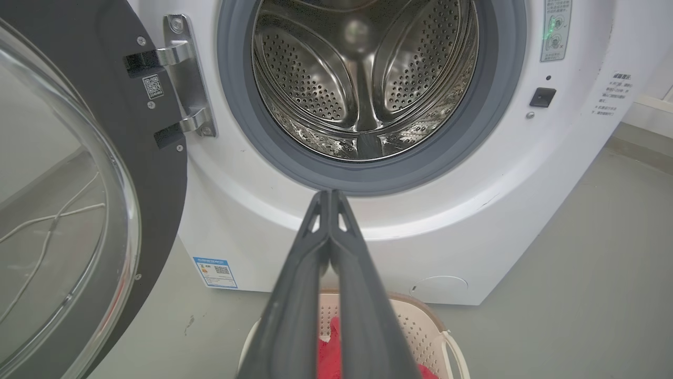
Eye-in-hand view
<question>Next, the distance between the surface at (557, 168) and the surface at (366, 166). Don't use digits.</question>
<answer>twenty-six centimetres</answer>
<question>Kindly provide the distance between the surface at (292, 186) and the surface at (440, 72). Don't use digits.</question>
<answer>fifty-one centimetres</answer>
<question>How far does the surface at (513, 254) sit from the surface at (562, 312)? Don't use digits.</question>
<answer>thirty-one centimetres</answer>
<question>Which is the more distant of the surface at (292, 186) and the surface at (440, 72)?</question>
<answer>the surface at (440, 72)</answer>
<question>The surface at (557, 168) vs the surface at (513, 254): is the first one nearer the camera?</question>
<answer>yes</answer>
